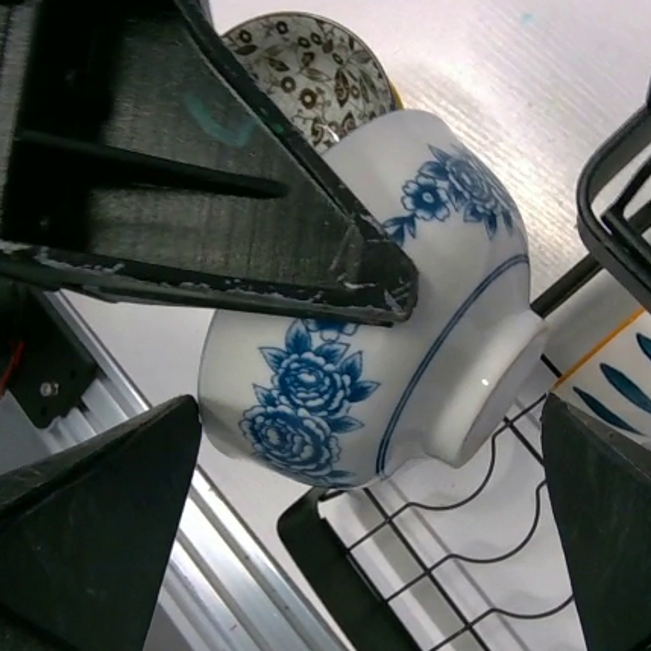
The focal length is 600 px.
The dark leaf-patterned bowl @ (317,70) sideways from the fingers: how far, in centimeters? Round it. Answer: left by 4 cm
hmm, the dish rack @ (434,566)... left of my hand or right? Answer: right
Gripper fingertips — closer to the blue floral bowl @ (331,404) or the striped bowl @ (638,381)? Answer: the blue floral bowl
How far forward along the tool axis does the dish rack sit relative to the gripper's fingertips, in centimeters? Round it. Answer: 3 cm
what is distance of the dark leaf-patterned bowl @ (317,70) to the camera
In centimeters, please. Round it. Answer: 33 cm
